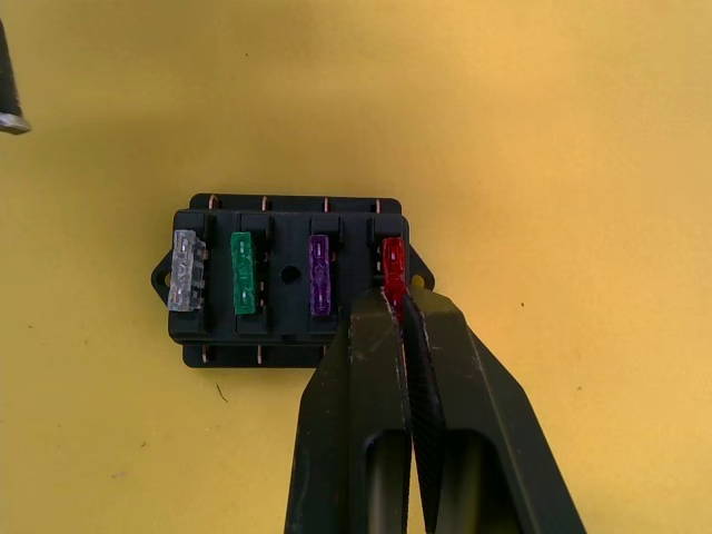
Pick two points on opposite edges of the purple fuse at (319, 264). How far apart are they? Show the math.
Actual size ≈ 2.2 cm
Edges: (319, 235), (321, 315)
Size in pixels = √((321 - 319)² + (315 - 235)²) = 80 px
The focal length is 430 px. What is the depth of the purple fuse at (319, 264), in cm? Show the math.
Distance = focal length × actual size / size in pixels = 430 × 2.2 / 80 = 11.8 cm
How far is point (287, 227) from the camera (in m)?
0.127
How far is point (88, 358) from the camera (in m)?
0.131
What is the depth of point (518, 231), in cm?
14.4
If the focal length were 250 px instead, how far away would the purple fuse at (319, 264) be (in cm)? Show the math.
Distance = focal length × actual size / size in pixels = 250 × 2.2 / 80 = 6.9 cm
